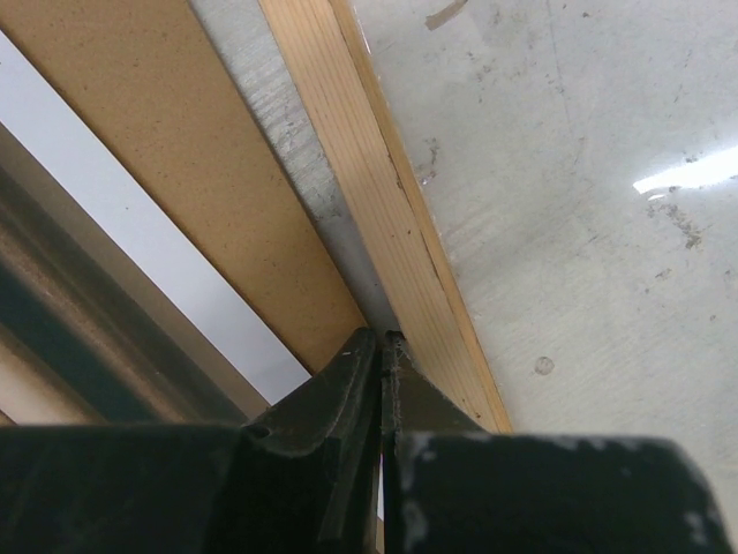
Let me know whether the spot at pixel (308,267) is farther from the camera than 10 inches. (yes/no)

no

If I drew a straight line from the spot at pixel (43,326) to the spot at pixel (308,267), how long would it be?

3.0 inches

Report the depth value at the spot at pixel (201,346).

5.9 inches

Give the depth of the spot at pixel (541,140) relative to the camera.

5.5 inches

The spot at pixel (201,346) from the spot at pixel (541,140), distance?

4.6 inches

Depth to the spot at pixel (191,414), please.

6.2 inches

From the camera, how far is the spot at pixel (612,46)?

5.3 inches

